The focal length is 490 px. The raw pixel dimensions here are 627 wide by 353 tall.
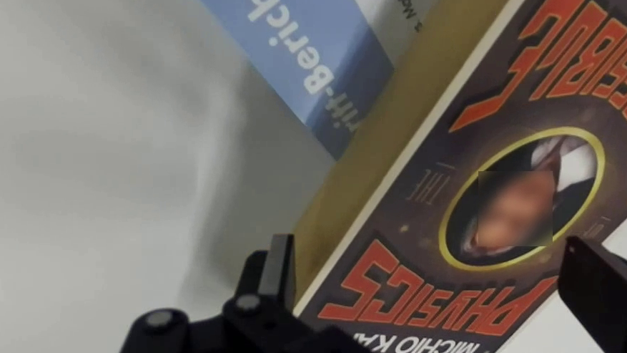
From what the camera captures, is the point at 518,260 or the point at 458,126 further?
the point at 518,260

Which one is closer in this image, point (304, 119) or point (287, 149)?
point (304, 119)

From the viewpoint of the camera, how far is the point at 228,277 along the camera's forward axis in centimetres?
20.2

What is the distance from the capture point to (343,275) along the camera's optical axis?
16.4 centimetres

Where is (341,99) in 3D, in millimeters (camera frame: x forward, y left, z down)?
(149, -9, -23)

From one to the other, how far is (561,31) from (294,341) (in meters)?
0.103

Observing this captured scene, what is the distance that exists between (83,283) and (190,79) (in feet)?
0.301

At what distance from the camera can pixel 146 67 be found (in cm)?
15.4

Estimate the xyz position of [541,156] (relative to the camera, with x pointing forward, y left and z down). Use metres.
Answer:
(0.157, -0.074, -0.006)

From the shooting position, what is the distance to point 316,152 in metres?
0.181

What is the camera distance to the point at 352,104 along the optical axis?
15.2 cm

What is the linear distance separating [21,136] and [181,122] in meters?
0.048

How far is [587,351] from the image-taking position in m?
0.292

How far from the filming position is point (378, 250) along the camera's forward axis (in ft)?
0.531

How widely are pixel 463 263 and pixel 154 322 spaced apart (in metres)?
0.118

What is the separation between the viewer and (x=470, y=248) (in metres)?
0.176

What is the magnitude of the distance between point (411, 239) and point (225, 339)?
75mm

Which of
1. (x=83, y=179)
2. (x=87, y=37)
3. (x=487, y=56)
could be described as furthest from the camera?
(x=83, y=179)

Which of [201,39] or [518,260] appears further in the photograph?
[518,260]

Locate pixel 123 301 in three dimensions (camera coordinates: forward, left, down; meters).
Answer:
(0.197, 0.076, 0.050)

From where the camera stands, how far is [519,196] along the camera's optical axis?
167 millimetres

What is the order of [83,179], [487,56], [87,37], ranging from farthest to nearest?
1. [83,179]
2. [87,37]
3. [487,56]

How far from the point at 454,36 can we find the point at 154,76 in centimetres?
9.1
